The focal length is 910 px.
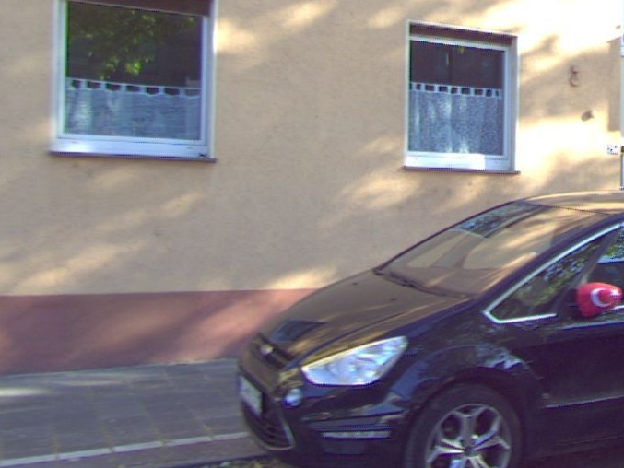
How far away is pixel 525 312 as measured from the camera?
4783mm

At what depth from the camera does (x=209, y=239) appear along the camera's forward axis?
882 cm

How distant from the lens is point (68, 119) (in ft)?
28.5

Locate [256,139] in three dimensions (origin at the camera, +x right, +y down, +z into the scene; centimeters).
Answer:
(-47, -86, 886)

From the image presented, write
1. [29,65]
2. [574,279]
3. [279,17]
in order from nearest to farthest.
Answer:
[574,279] → [29,65] → [279,17]

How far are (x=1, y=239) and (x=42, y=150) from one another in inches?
30.8

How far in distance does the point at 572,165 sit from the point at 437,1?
234 cm

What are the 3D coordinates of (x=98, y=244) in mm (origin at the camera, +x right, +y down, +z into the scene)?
(-1768, 78, 8573)

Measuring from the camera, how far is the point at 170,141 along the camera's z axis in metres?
8.87

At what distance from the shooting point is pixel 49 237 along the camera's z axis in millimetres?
8447

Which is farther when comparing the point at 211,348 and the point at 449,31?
the point at 449,31

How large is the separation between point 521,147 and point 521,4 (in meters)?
1.52

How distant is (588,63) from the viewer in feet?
32.6

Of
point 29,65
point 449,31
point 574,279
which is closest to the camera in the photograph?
point 574,279

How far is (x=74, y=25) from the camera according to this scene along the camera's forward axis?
12.7 m

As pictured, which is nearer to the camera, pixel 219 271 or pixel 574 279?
pixel 574 279

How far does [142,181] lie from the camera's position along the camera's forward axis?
8655 millimetres

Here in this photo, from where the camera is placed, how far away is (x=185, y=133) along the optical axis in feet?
29.2

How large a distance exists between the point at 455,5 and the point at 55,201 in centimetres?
423

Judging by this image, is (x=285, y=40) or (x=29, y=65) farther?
(x=285, y=40)

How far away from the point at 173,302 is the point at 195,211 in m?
0.81

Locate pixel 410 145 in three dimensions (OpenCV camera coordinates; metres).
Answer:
(1.03, -0.89, 9.51)

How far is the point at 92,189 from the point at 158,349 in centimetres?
147
